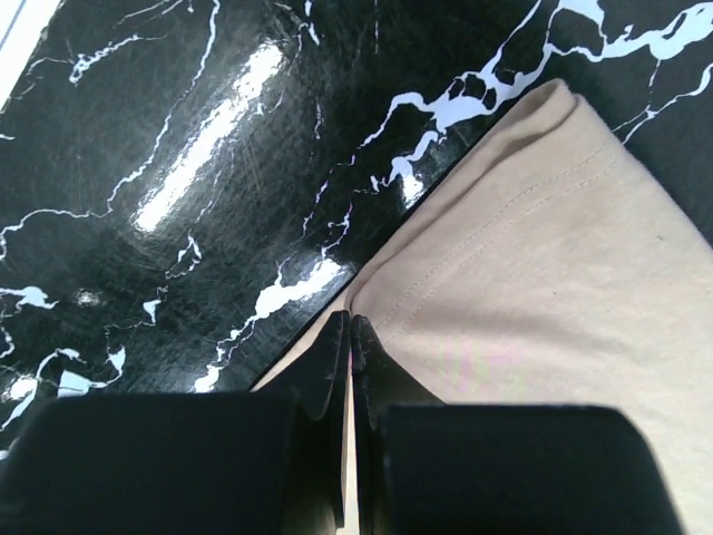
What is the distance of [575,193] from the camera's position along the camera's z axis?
14.9cm

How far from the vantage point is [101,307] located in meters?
0.176

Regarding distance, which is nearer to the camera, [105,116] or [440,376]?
[105,116]

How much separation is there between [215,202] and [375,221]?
58 mm

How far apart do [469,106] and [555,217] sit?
0.050 m

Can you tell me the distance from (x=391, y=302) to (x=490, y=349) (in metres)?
0.048

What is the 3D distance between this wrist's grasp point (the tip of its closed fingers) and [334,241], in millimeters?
35

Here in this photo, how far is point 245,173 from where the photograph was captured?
0.151 meters

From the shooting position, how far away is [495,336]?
17.7 centimetres

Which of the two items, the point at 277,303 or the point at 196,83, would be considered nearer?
the point at 196,83

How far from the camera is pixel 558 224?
15.5 centimetres

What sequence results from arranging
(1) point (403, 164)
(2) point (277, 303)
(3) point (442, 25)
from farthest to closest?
(2) point (277, 303), (1) point (403, 164), (3) point (442, 25)

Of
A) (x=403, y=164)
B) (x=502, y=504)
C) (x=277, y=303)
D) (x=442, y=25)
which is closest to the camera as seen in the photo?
(x=502, y=504)

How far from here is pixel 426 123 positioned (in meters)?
0.144

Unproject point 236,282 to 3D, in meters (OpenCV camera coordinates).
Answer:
(-0.048, 0.004, 0.171)

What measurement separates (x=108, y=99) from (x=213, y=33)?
41mm

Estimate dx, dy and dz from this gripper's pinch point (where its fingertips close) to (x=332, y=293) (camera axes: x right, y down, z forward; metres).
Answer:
(-0.008, -0.010, 0.025)

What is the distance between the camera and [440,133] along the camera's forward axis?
0.145 meters

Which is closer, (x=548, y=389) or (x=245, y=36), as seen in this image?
(x=245, y=36)

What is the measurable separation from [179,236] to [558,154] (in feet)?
0.450

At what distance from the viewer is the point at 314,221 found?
160mm

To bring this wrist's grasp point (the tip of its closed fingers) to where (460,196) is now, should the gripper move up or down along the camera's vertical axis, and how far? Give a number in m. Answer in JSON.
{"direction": "up", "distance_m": 0.046}

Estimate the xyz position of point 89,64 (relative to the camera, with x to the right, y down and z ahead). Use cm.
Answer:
(-8.4, -6.5, 13.4)

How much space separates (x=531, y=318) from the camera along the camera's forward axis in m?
0.173

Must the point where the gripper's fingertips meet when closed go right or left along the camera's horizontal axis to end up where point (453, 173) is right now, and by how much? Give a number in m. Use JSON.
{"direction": "right", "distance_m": 0.035}

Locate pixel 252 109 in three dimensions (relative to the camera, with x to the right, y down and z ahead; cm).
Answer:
(-3.4, -5.3, 14.1)

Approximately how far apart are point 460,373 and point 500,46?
12.4cm
